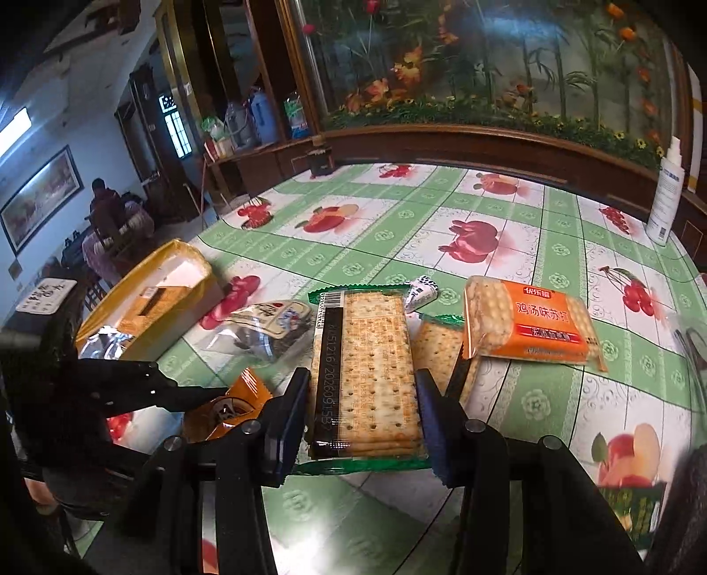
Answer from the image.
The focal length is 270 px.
Prompt: What's the camera depth reading for the spot at (190, 185)? [cm]
Response: 297.4 centimetres.

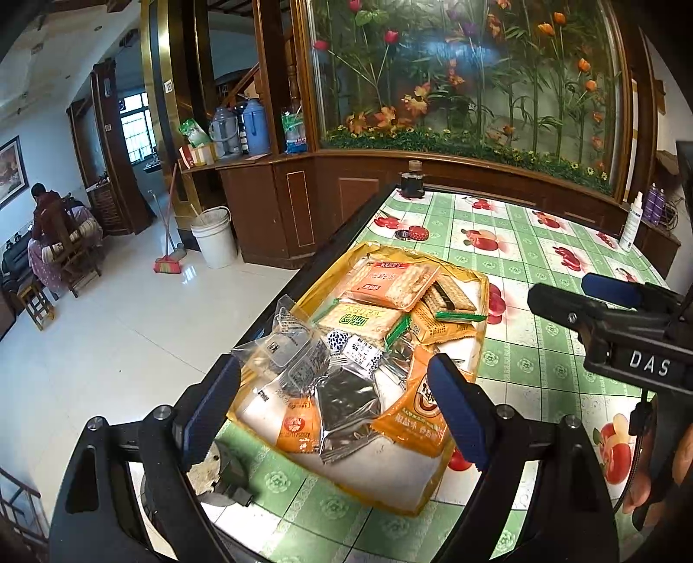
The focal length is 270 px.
Prompt: What's the camera depth reading for the spot at (552, 266)? [cm]
Response: 36.6 centimetres.

